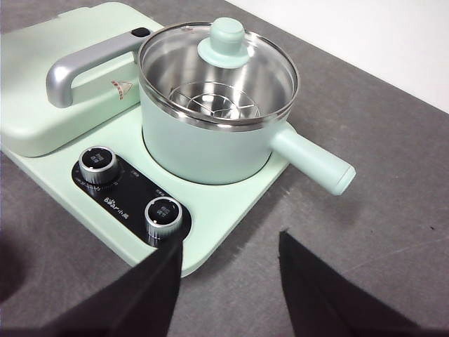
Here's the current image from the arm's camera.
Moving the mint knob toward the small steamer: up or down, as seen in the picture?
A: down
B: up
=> A
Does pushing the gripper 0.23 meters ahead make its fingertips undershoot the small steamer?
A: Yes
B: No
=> B
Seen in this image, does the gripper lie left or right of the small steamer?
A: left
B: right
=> B
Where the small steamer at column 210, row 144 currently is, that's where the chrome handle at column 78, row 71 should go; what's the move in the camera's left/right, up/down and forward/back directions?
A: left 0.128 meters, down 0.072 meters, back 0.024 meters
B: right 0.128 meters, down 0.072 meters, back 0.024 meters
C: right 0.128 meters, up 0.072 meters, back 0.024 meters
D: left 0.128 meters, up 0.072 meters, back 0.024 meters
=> B
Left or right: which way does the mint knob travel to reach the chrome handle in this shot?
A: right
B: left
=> B
